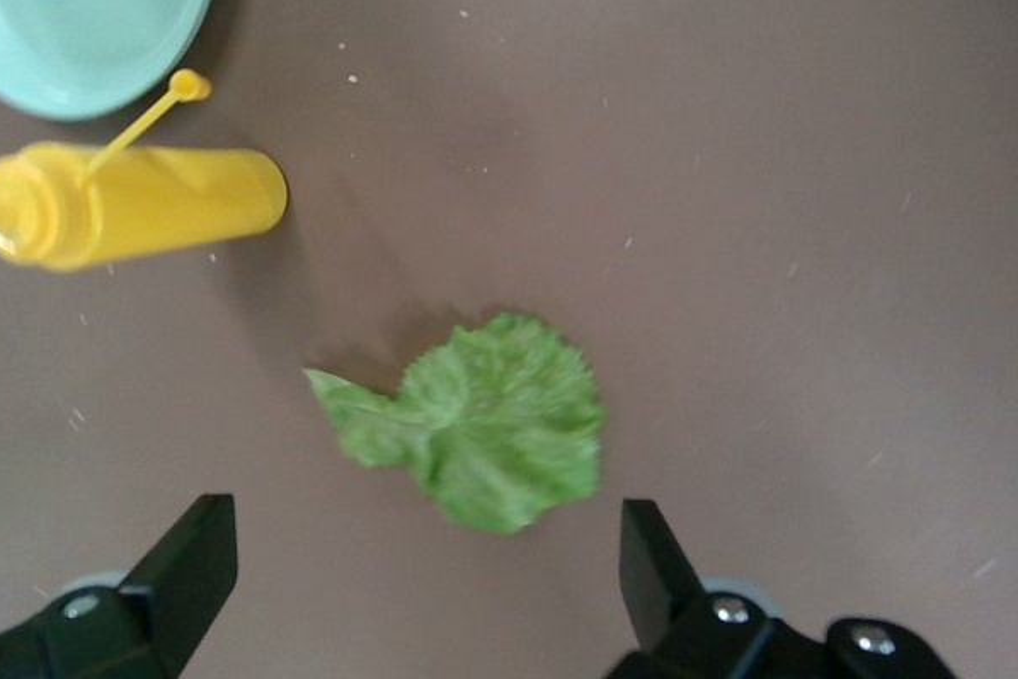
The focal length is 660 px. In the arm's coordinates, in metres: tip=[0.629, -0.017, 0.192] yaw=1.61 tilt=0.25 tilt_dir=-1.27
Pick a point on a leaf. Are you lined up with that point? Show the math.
Leaf: at (482, 419)
Where the gripper would land: (540, 322)
Error right in the image ≈ -0.030 m
Error up in the image ≈ -0.053 m
Image right, in the arm's axes = (cos(yaw), sin(yaw)) = (cos(1.61), sin(1.61)) = (-0.039, 0.999)
Image up, in the arm's axes = (-sin(yaw), cos(yaw)) = (-0.999, -0.039)
Move = error right × image right + error up × image up = -0.030 × (-0.039, 0.999) + (-0.053) × (-0.999, -0.039) = (0.054, -0.028) m
Goal = tip + move = (0.629, -0.017) + (0.054, -0.028) = (0.683, -0.045) m
Length of the move = √(0.054² + (-0.028)²) = 0.061 m
Lined up (within 0.02 m)? 0.061 ≥ 0.02, so no
